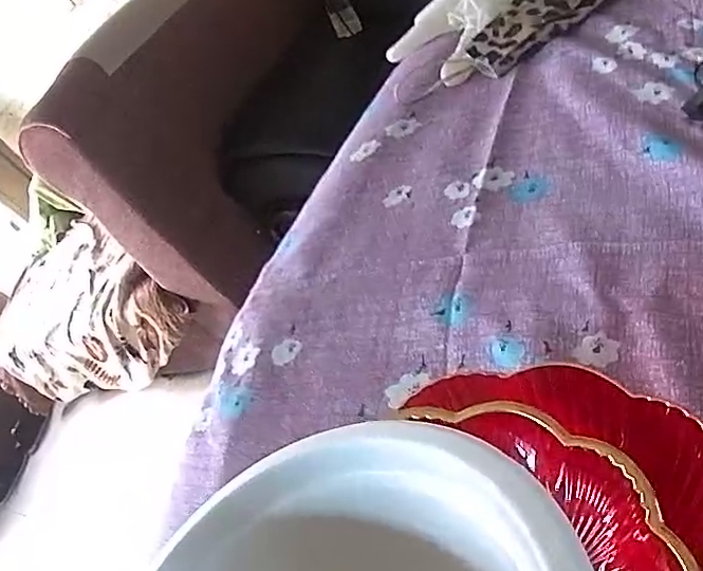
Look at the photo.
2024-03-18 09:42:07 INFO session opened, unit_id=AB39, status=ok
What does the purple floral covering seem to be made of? It seems to be made of woven fabric.
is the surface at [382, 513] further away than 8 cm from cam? yes
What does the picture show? A pale round container and red scalloped dishware with a gold edge are by a purple floral cloth, with brown upholstered furniture behind.
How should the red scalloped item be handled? Hold it gently by its edge and keep it level, as it may be breakable.
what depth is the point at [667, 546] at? 14.4 cm
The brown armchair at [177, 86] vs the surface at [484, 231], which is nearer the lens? the surface at [484, 231]
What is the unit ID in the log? AB39
